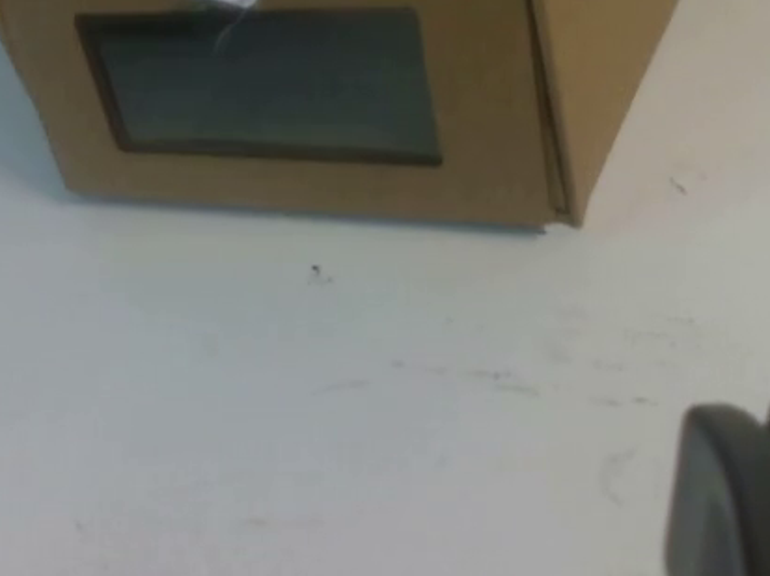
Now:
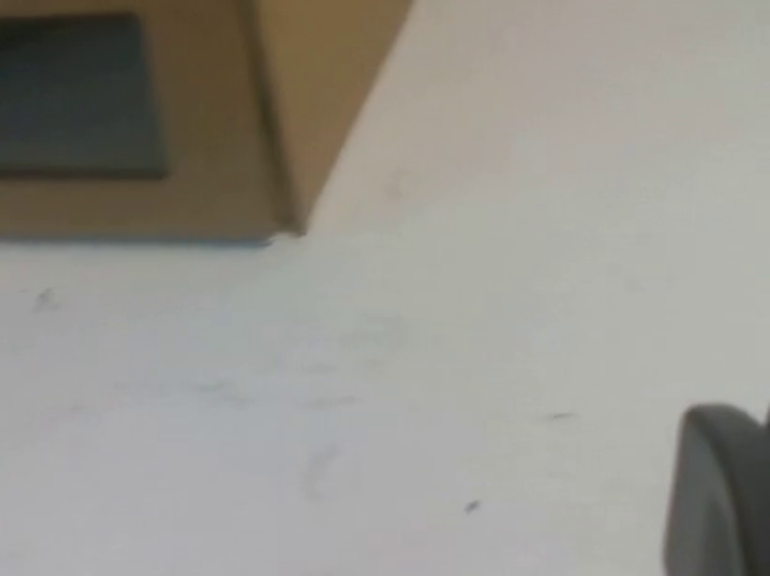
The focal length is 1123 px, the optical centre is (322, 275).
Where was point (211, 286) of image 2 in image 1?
[485, 274]
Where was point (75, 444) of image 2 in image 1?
[351, 427]
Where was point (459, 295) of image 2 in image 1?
[759, 303]
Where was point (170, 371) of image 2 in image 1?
[444, 361]
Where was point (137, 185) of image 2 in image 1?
[414, 168]
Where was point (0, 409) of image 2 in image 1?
[277, 384]
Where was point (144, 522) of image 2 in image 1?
[422, 515]
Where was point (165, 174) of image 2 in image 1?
[438, 160]
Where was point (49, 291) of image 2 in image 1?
[321, 269]
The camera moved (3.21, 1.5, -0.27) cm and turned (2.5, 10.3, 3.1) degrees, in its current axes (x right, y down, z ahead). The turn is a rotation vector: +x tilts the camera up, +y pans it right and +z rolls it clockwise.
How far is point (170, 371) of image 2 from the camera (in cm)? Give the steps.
Match in image 1: (444, 361)
Lens distortion: small
Without the rotation = (444, 361) rotated by (-2.5, -10.3, -3.1) degrees = (247, 409)
Parallax in x = 247 − 170 = 77 px
Pixels from centre = 247 − 322 = -75 px
Depth = (focal length × move right − pixels from centre × move ahead) / parallax = (1123 × 3.21 − (-75) × (-0.27)) / 77 = (3604.83 − 20.25) / 77 = 3584.58 / 77 = 46.6 cm
